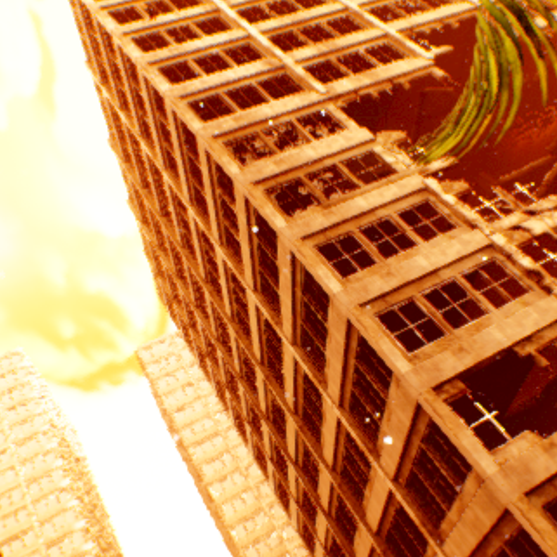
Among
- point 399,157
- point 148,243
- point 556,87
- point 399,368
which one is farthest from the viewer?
point 148,243

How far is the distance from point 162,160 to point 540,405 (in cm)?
1961

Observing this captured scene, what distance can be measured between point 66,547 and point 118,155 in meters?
48.5

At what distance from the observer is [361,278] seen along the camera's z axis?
1537cm

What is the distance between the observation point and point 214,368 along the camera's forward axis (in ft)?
122

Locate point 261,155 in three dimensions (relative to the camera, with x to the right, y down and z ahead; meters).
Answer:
(-0.60, -4.56, 22.06)

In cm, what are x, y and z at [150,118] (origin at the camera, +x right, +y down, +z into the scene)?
(-560, -686, 2584)

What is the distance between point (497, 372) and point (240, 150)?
40.0 ft

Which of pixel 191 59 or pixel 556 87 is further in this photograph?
pixel 556 87

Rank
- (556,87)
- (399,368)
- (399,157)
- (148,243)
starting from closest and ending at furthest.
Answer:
(399,368) → (399,157) → (556,87) → (148,243)

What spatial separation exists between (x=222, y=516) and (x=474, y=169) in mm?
51012

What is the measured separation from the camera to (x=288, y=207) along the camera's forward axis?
20.0 m

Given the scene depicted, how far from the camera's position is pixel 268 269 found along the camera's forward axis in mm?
20102

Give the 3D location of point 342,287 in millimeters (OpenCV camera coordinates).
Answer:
(1785, 313, 15168)

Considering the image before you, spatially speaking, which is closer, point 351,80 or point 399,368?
point 399,368

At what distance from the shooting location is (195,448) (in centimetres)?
7010

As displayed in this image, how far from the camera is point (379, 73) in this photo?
22774mm

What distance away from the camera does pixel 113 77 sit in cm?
2975

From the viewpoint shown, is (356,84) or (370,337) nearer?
(370,337)

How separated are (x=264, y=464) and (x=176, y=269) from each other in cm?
1398

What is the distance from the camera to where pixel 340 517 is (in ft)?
82.0

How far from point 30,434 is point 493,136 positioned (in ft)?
221

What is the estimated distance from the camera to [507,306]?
47.6ft
